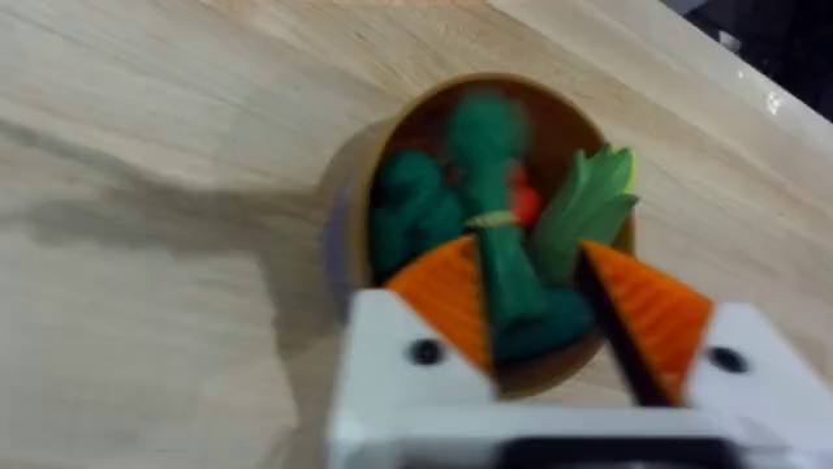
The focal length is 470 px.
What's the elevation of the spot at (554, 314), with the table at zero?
Approximately 0.094 m
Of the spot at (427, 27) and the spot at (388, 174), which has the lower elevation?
The spot at (427, 27)
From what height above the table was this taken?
Approximately 0.264 m
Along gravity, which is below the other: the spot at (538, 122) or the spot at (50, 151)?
The spot at (50, 151)
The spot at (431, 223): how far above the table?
Approximately 0.088 m
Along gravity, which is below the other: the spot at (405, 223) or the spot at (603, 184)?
The spot at (405, 223)
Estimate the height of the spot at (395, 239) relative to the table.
Approximately 0.084 m
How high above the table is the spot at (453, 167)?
Approximately 0.080 m
